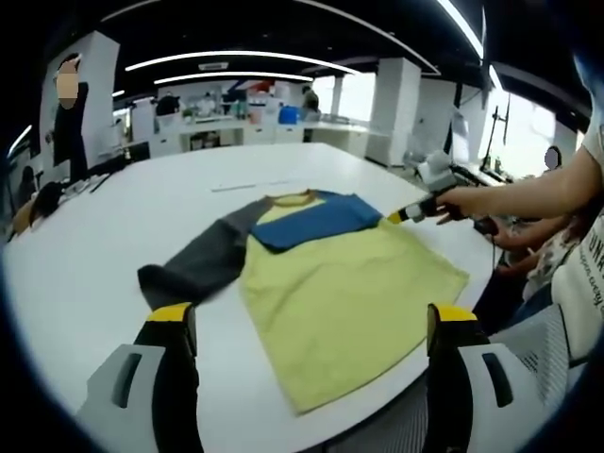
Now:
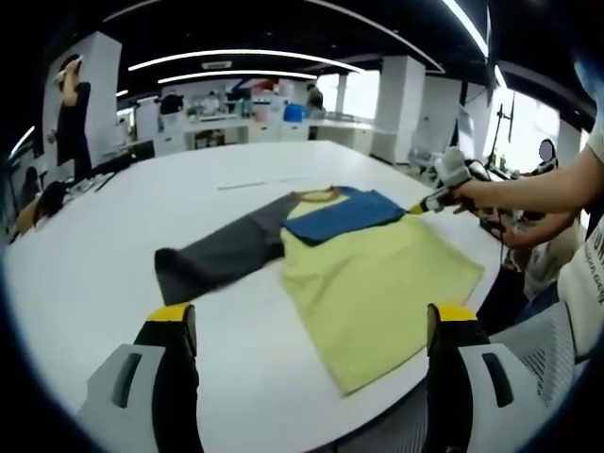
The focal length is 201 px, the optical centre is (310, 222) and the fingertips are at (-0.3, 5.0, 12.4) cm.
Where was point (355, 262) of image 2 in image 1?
[321, 272]
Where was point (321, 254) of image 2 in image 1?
[284, 262]
